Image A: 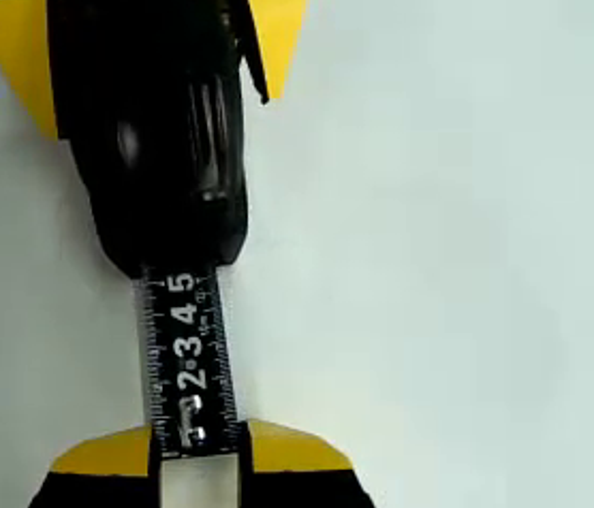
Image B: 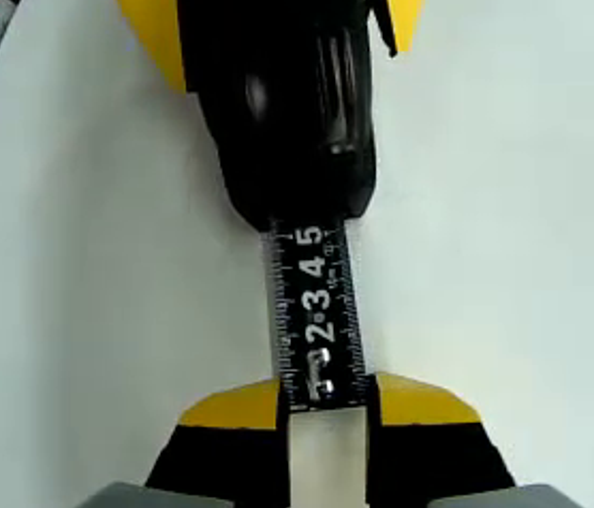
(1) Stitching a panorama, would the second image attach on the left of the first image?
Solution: yes
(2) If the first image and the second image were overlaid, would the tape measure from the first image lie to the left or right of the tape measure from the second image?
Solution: left
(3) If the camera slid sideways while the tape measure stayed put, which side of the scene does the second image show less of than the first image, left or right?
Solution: right
